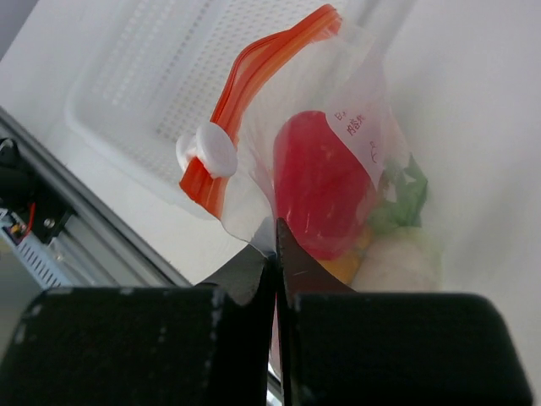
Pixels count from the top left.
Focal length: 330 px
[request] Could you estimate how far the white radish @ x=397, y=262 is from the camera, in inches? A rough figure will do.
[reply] 12 in
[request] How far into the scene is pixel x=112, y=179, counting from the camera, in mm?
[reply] 474 mm
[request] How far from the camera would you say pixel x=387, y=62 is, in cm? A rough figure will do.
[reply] 37 cm
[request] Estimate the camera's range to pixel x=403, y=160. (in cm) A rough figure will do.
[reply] 34 cm
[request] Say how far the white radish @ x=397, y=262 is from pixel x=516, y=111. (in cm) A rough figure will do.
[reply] 19 cm
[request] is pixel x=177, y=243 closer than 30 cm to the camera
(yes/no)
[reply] no
